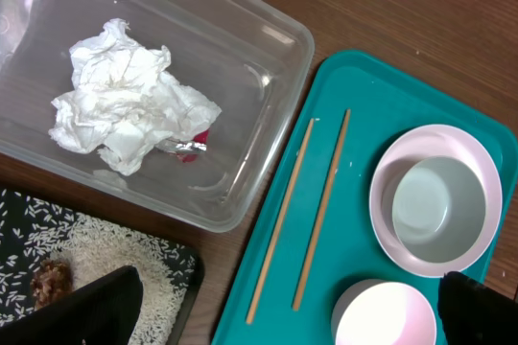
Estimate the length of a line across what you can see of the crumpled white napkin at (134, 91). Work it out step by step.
Real size ~ 11.7 cm
Edges: (69, 150), (171, 60)
Size in the image = sqrt((171 - 69)**2 + (150 - 60)**2) = 136 px
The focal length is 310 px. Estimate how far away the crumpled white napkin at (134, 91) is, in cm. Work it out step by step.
Distance = focal length * real size / size in the image = 310 * 11.7 / 136 = 26.7 cm
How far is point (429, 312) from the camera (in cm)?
34.4
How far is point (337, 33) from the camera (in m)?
0.373
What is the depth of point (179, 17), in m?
0.328
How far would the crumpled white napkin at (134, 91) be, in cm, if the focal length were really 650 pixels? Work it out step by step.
Distance = focal length * real size / size in the image = 650 * 11.7 / 136 = 55.9 cm
